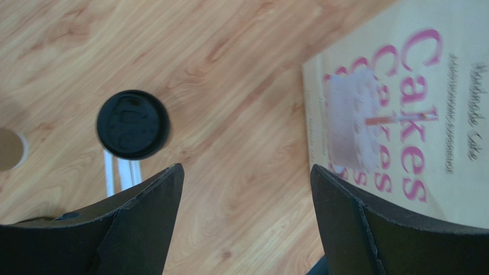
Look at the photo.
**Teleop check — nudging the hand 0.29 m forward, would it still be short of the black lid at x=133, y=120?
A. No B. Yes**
A

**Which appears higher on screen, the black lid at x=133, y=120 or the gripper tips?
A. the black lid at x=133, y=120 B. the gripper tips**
A

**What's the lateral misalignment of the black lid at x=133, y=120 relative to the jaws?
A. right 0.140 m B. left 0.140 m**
B

